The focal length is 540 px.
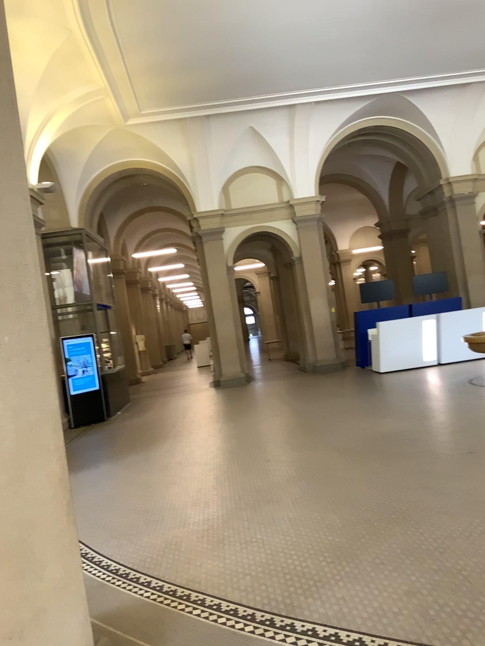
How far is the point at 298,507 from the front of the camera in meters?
4.25

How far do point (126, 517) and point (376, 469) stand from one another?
223cm

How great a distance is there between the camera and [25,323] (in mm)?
2057

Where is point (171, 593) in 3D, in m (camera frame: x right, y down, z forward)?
(-0.42, 1.61, 3.19)

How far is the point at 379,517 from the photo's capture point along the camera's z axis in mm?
3836

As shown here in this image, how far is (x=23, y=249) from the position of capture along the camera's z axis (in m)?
2.09

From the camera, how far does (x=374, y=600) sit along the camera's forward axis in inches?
110

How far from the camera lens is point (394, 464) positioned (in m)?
4.89

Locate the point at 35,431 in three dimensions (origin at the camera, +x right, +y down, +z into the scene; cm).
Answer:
(-79, 42, 205)

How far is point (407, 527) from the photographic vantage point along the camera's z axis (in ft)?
11.8

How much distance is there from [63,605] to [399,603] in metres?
1.66

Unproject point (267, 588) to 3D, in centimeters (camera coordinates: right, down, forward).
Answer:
(14, 153, 308)

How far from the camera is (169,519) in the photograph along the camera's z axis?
439 centimetres

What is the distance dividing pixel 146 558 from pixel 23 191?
2684 mm

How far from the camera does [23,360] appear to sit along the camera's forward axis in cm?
203
